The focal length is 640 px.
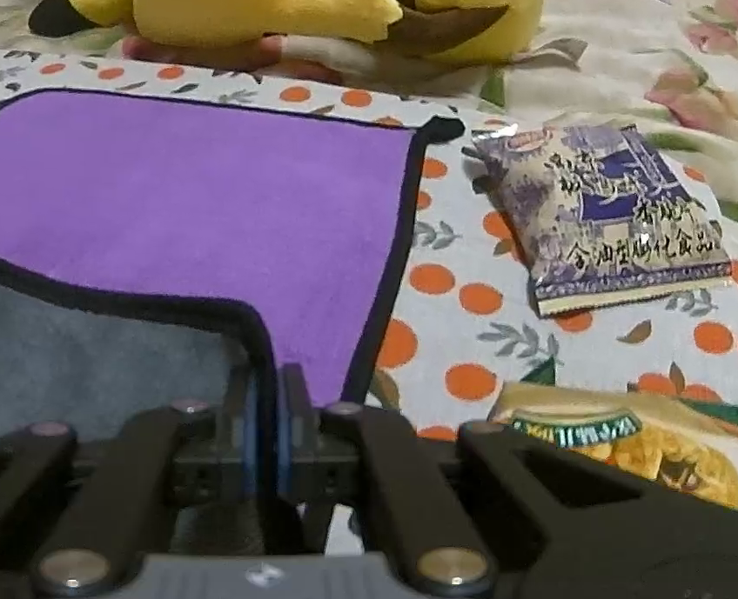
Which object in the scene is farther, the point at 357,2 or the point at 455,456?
the point at 357,2

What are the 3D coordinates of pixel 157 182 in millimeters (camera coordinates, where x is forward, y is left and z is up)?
(322, 111, 61)

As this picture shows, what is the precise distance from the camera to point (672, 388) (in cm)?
24.9

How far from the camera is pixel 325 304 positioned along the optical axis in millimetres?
266

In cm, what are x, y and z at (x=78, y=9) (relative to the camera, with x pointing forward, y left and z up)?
(53.6, 27.8, 28.2)

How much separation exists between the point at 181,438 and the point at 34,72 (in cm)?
45.4

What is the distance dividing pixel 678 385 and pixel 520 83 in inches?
12.23

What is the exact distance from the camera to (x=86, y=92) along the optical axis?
0.400 meters

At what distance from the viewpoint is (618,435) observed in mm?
180

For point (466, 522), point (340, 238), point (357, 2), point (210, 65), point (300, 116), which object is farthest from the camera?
point (210, 65)

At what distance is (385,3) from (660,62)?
291mm

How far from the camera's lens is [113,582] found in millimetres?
54

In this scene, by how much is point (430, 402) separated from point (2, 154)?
287mm

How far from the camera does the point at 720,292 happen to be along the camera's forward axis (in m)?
0.290

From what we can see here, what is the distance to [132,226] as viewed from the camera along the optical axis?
0.965ft

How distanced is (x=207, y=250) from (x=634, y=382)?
19.6 cm

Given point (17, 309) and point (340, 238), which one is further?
point (340, 238)

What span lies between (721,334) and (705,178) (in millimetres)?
165

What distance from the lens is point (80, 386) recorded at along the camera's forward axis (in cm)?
15.3

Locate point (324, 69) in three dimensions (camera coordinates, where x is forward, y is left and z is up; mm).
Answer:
(488, 33, 181)

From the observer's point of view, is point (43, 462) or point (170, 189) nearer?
point (43, 462)

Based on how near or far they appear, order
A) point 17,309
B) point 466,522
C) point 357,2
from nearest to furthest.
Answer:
1. point 466,522
2. point 17,309
3. point 357,2

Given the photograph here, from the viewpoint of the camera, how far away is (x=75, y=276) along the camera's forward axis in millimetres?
265
